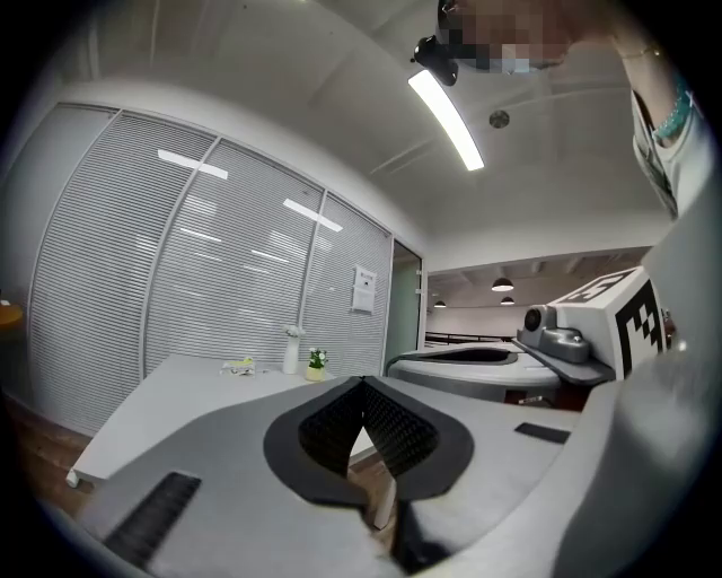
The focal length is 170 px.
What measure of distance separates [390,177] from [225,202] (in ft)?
8.03

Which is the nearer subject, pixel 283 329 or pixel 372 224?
pixel 283 329

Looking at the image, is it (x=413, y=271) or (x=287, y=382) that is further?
(x=413, y=271)

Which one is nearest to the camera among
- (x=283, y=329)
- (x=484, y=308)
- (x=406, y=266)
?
(x=283, y=329)

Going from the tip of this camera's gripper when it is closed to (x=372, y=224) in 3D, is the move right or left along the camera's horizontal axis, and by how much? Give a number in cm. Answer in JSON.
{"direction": "right", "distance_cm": 13.0}

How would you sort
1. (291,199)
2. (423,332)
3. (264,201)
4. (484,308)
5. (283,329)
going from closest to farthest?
(283,329) → (264,201) → (291,199) → (423,332) → (484,308)

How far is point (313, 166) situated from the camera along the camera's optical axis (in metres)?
1.53

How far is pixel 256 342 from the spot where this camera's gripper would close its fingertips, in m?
1.34

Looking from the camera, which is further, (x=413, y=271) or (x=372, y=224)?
(x=413, y=271)

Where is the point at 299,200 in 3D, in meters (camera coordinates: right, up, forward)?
(-0.597, 0.852, 1.440)

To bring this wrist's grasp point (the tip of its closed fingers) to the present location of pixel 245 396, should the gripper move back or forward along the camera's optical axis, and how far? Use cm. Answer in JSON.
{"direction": "forward", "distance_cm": 45.3}

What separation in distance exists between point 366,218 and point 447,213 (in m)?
1.95

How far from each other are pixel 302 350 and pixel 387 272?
1450mm

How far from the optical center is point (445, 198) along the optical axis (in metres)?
3.00

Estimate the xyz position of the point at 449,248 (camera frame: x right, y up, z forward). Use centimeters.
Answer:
(158.0, 74.5, 281.9)

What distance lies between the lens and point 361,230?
1.98 metres

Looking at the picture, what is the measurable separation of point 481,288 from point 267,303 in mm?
5382

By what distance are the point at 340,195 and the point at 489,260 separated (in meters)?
2.38

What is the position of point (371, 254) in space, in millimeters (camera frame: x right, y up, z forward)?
(116, 442, 2074)

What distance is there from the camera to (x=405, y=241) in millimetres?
2606

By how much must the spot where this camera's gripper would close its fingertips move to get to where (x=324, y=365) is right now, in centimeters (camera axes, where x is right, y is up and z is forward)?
(-23.6, -39.8, 83.9)

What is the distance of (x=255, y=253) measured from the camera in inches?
45.86

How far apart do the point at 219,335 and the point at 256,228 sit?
33.56 inches

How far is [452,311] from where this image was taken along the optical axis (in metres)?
5.03

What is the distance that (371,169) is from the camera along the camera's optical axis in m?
2.18

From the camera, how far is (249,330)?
1.10m

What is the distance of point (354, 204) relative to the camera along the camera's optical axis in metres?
1.87
